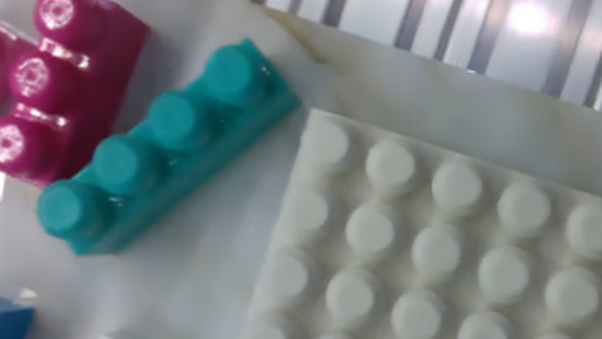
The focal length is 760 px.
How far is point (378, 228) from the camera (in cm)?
34.5
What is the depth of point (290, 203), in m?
0.349
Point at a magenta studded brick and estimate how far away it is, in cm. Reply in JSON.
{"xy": [71, 76], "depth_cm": 35.2}
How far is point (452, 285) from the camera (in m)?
0.349
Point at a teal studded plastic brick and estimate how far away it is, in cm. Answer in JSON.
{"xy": [206, 120], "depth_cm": 34.0}
